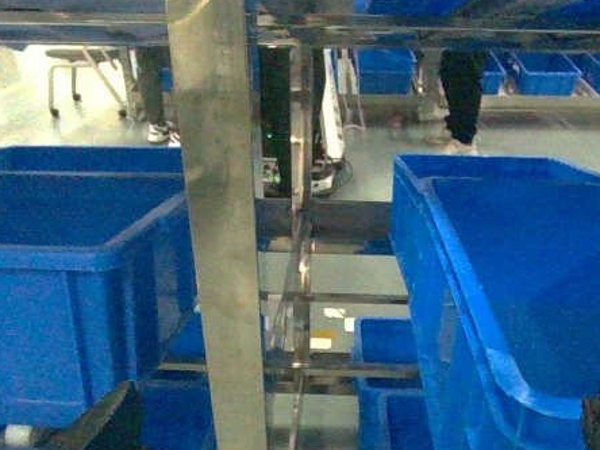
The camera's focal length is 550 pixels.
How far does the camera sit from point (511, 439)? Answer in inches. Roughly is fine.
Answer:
Around 11 in
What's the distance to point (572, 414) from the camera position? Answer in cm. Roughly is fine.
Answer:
Around 25 cm
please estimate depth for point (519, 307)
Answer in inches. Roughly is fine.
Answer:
Around 27 in
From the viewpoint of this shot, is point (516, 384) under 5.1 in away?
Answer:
Nope
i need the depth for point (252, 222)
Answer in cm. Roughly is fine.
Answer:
Around 32 cm
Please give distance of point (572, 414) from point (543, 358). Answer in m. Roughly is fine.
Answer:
Around 0.37 m
